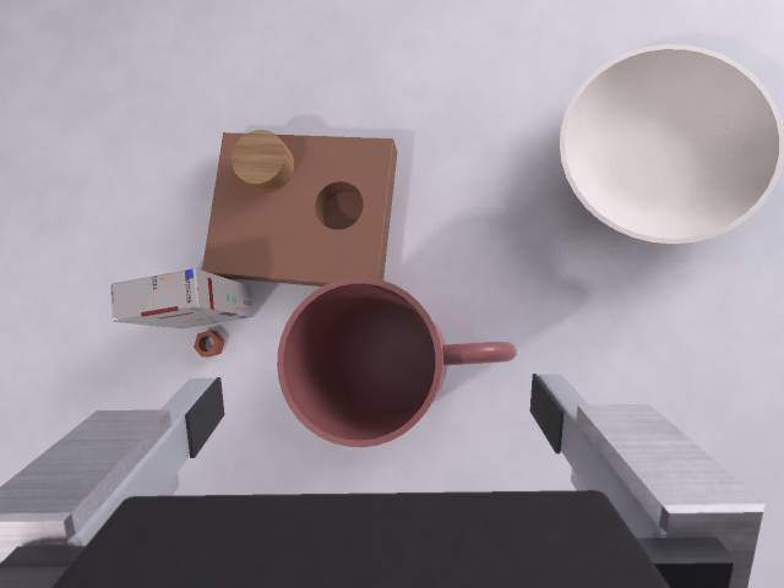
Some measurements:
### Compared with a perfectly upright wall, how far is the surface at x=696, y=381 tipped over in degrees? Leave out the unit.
90

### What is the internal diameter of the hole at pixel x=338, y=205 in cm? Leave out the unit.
3.2

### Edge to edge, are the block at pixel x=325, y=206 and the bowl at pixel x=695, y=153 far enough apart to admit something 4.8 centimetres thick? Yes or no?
yes

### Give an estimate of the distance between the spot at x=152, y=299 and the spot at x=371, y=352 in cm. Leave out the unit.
12.9

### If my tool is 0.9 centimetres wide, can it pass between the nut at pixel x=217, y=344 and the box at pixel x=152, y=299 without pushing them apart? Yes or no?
no

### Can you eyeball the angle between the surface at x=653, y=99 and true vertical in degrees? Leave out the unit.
57

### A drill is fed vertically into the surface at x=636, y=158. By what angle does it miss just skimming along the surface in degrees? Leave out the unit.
90

